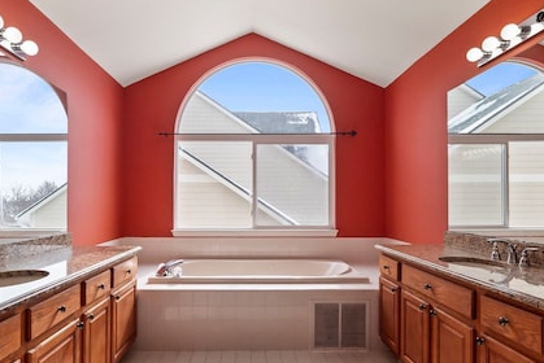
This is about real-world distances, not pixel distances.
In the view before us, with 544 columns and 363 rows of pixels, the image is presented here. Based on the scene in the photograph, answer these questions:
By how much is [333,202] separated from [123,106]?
2394 mm

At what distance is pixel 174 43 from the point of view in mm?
3475

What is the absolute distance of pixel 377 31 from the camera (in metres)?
3.14

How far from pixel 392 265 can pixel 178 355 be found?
162cm

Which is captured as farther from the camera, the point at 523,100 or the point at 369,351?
the point at 369,351

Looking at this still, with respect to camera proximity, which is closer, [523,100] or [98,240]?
[523,100]

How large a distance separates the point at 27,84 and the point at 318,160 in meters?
2.67

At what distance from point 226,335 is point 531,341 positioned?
6.22 feet

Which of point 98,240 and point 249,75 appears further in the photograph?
point 249,75

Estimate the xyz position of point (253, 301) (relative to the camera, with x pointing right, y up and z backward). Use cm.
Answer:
(-14, -87, -268)

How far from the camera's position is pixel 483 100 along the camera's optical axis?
256cm

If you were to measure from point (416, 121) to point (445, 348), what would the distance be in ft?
6.82

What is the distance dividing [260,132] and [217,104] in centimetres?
55

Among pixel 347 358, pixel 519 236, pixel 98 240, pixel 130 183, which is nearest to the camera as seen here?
pixel 519 236

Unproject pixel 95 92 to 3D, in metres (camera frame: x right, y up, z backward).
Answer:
(-1.55, 0.77, -3.26)

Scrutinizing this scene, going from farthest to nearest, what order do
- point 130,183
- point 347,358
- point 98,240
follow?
point 130,183, point 98,240, point 347,358

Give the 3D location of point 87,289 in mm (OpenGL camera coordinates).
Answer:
(-930, -546, -1837)

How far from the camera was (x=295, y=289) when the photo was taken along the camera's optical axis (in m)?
2.72

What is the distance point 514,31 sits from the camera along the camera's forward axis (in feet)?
7.13

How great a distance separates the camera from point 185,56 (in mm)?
3857

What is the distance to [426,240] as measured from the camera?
3.12 meters

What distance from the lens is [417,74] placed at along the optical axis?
11.2 feet

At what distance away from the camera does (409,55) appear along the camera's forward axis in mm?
3345
